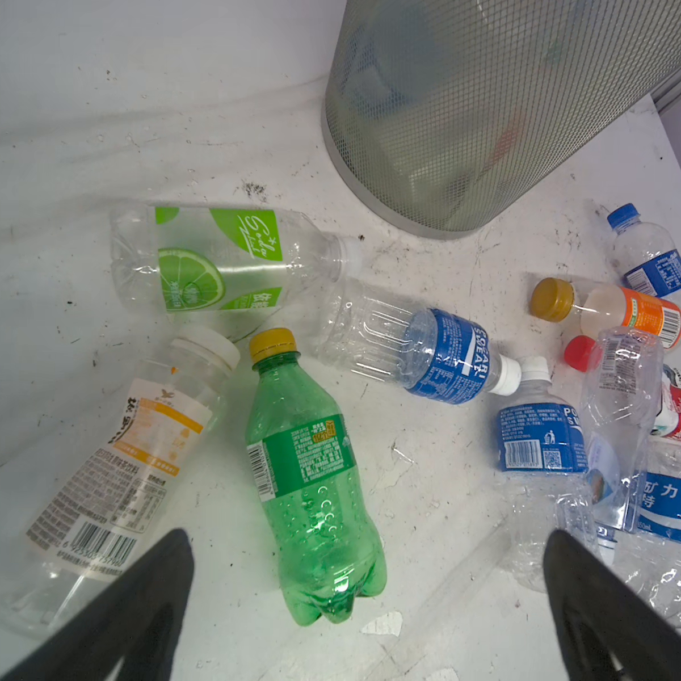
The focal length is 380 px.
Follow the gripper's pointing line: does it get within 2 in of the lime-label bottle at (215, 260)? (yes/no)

No.

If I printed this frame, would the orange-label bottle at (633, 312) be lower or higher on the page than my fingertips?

Higher.

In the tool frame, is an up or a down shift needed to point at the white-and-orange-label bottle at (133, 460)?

Down.

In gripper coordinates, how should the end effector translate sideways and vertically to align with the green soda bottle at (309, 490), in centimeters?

Left by 3.3 cm, down by 7.9 cm.

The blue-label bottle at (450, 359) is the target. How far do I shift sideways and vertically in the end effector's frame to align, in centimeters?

Right by 5.9 cm, down by 5.0 cm.

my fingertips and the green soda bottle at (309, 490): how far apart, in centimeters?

12.5 cm.

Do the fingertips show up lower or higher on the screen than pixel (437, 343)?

Lower.

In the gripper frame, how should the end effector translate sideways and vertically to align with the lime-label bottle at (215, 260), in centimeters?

Left by 9.2 cm, up by 2.1 cm.

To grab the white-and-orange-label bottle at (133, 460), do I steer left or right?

Left.

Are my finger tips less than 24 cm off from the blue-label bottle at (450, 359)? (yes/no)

Yes.

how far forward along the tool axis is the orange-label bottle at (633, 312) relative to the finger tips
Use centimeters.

27.9 cm.

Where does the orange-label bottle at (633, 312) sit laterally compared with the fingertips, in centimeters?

Right by 26.0 cm.

